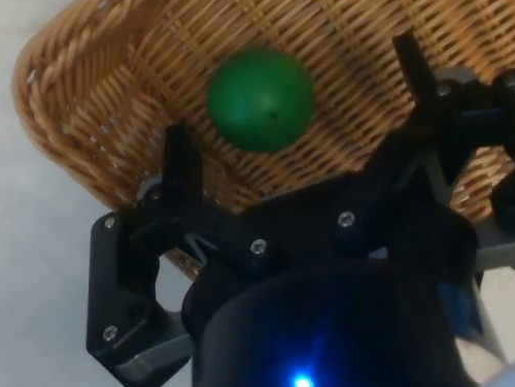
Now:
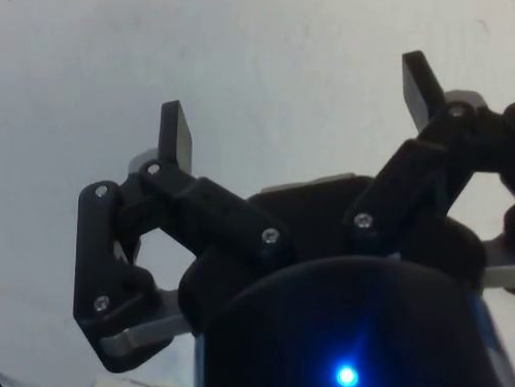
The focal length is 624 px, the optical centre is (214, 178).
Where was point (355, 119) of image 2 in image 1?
out of view
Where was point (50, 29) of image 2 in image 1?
out of view
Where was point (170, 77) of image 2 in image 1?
out of view
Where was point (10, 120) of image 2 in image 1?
out of view
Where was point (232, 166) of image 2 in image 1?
out of view
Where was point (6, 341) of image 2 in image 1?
out of view
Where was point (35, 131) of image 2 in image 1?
out of view
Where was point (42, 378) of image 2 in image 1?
out of view
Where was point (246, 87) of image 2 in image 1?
out of view
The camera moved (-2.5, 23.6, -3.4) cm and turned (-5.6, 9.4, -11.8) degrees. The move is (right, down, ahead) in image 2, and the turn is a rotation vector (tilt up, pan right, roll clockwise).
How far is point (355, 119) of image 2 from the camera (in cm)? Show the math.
Same point in image 1: out of view, so can't triangulate
Depth ≈ 53.7 cm
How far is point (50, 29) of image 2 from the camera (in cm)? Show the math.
Same point in image 1: out of view, so can't triangulate
Depth ≈ 49.4 cm
